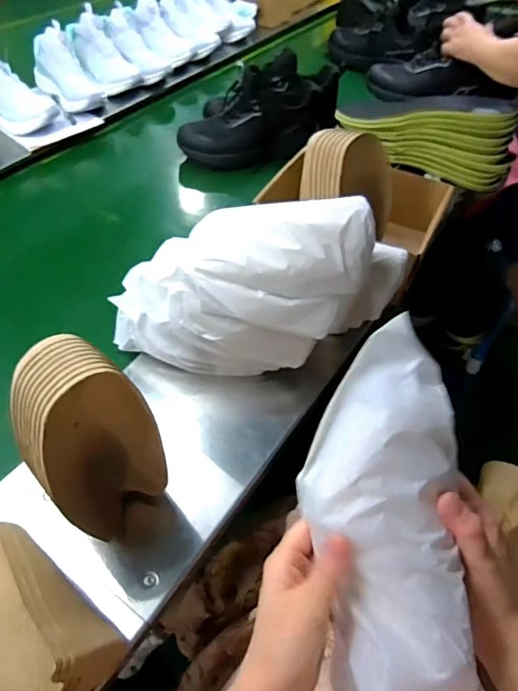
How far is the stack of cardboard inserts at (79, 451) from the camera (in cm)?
45.2
